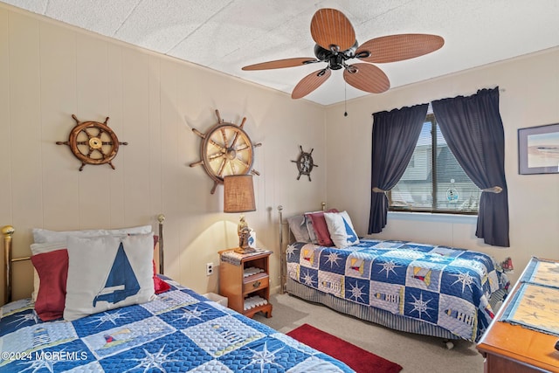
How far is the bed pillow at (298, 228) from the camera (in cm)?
362.4
